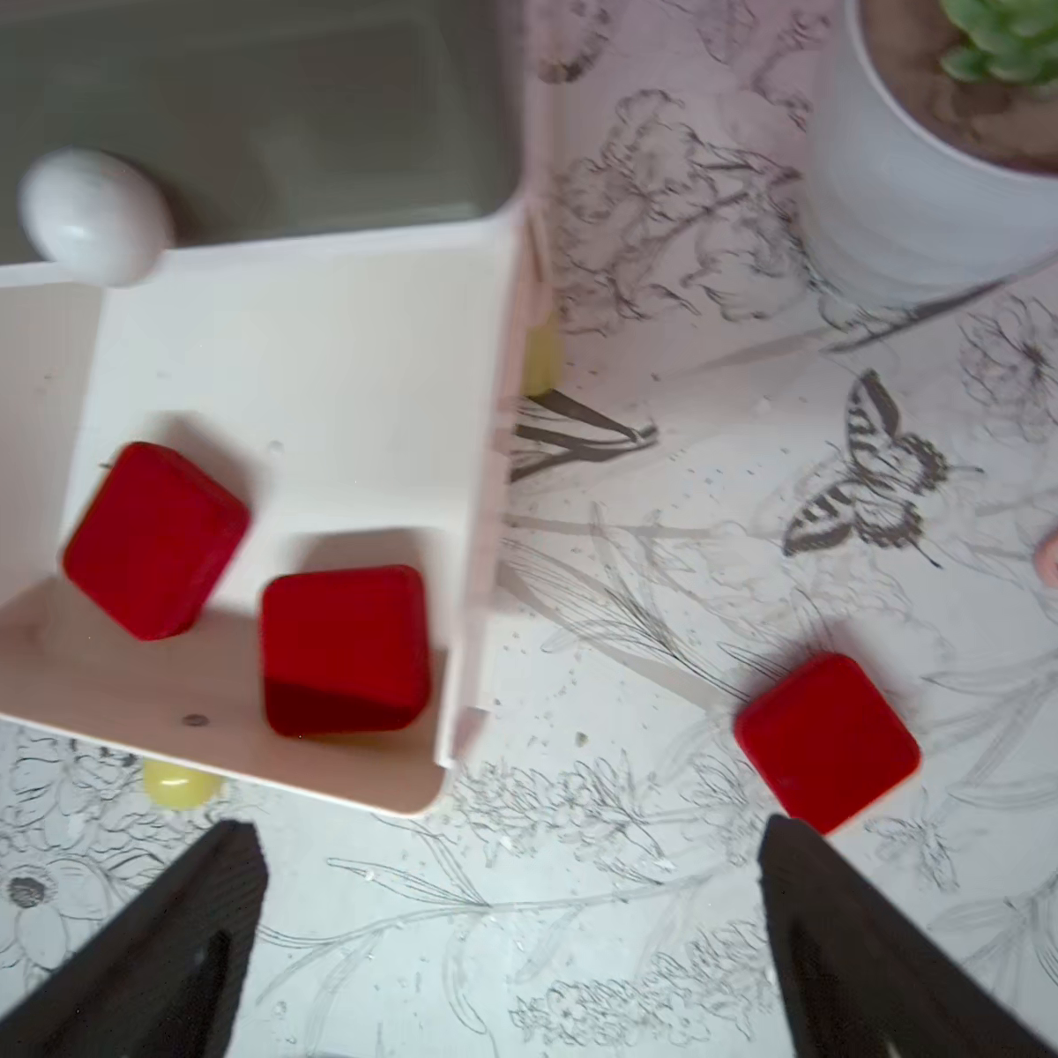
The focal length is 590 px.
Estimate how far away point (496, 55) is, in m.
0.126
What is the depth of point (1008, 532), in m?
0.266
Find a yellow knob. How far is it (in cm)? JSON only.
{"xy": [180, 787], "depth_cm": 20.2}
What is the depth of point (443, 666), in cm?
21.6
